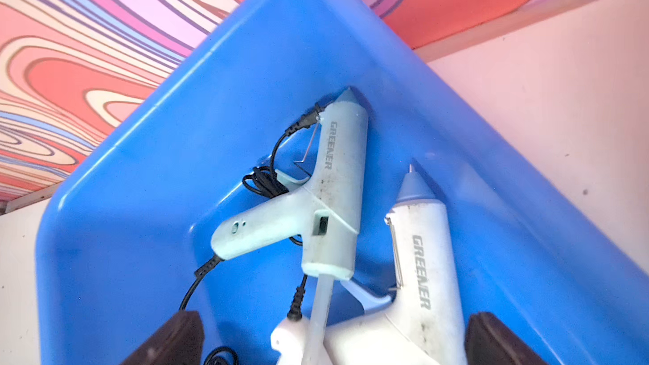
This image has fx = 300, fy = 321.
remaining end effector advance to the blue storage box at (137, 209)? A rough figure will do.
181 millimeters forward.
Measure the sideways offset of the blue storage box from the jaws. A rough figure will do.
Just about 201 millimeters left.
how much further forward from the jaw tips to the white glue gun at (405, 341)
A rough figure will do.
The white glue gun at (405, 341) is 66 millimeters ahead.
